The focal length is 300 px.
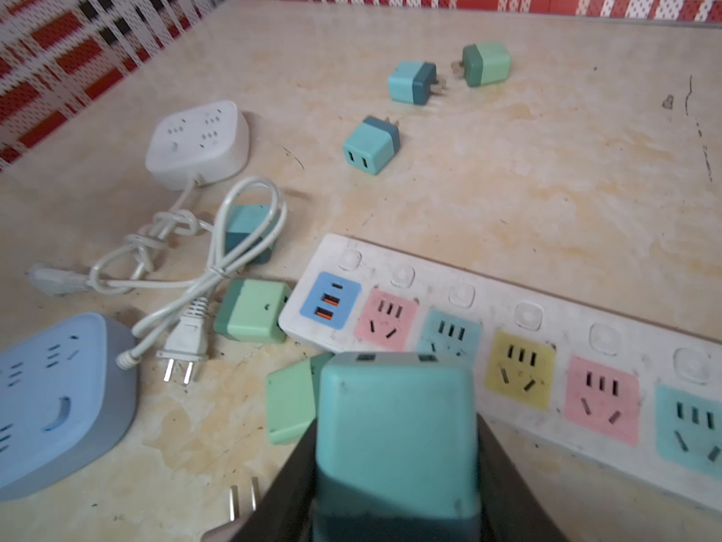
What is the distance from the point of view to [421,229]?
261mm

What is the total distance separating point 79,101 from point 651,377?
78.8 cm

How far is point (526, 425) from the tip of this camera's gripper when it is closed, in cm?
10.2

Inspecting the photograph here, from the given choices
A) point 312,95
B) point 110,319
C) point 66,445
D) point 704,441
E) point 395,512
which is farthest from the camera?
point 312,95

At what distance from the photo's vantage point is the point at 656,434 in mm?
137

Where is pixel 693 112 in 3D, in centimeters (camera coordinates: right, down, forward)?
(32.2, -14.3, 25.8)

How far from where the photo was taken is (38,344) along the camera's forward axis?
249mm

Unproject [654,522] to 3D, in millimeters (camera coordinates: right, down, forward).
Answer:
(152, 122, 144)

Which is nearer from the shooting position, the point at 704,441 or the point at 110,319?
the point at 704,441

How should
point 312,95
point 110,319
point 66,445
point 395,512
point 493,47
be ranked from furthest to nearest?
point 312,95
point 493,47
point 110,319
point 66,445
point 395,512

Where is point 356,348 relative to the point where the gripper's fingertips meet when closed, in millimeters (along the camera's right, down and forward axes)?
(-11, -3, 98)

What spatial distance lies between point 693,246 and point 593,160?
0.101 metres

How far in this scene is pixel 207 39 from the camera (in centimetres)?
53.6

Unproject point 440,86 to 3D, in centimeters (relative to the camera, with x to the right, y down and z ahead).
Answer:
(9.6, -20.6, 34.9)

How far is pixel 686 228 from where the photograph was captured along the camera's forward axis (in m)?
0.209

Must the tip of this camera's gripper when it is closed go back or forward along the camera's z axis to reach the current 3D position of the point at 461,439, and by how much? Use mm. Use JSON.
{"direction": "back", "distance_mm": 24}

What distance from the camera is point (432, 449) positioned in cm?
7.2

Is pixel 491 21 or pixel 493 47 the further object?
pixel 491 21

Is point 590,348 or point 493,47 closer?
point 590,348

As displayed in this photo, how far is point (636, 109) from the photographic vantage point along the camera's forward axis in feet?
0.899

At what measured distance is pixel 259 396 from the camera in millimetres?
224

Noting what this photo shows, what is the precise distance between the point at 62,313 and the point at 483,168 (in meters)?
0.406

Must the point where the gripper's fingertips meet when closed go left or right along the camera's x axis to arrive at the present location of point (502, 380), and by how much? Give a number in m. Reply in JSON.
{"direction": "right", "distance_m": 0.071}

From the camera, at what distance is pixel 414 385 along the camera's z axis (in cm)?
7.5

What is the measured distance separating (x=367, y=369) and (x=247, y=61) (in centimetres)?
53.9

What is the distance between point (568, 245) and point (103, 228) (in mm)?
452

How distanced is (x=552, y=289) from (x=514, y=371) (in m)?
0.081
